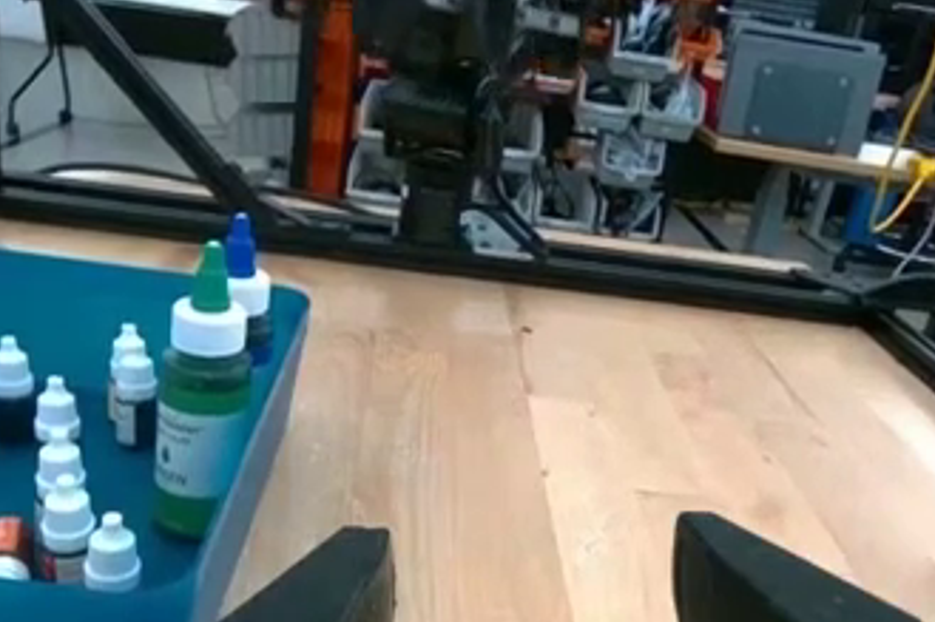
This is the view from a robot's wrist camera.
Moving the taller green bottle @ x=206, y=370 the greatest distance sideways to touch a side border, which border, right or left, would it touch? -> Right
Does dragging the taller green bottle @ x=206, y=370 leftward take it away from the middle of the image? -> Yes
